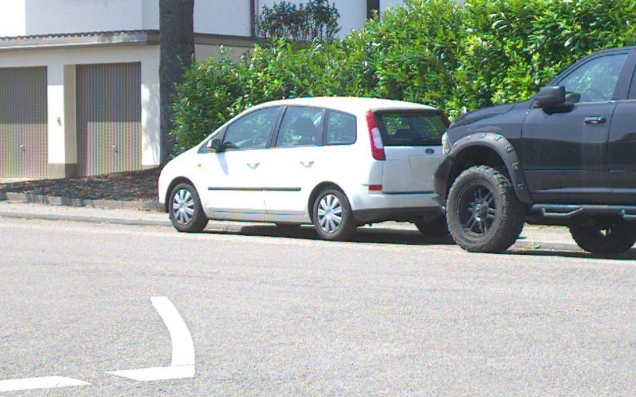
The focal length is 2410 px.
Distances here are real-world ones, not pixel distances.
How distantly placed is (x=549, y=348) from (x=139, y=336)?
273cm

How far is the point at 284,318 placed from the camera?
1593cm

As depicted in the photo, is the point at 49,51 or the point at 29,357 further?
the point at 49,51

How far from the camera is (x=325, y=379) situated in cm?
1235

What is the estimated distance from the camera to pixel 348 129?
26869mm

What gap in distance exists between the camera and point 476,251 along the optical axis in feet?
76.9

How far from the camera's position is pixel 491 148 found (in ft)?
78.7

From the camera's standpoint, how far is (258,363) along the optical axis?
13.1 m

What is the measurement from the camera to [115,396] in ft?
38.5

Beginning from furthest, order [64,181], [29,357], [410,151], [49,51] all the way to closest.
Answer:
[49,51], [64,181], [410,151], [29,357]

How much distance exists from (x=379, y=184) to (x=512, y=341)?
40.2ft

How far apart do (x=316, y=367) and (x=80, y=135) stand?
107 ft

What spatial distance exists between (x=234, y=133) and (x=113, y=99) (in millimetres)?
16441

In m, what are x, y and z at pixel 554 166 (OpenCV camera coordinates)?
(2.28, -0.31, 23.18)

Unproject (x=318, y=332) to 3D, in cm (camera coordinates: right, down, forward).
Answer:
(0, 82, 1480)

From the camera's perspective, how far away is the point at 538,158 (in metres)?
23.3

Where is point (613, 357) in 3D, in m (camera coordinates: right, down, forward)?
(1.62, 0.86, 13.21)

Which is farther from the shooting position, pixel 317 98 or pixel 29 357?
pixel 317 98

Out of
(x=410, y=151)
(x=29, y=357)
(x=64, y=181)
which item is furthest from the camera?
(x=64, y=181)

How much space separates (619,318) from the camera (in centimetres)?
1554

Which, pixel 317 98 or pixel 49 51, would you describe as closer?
pixel 317 98

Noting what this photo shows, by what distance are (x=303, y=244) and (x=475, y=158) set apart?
197cm

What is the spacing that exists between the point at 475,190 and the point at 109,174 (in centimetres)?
1534
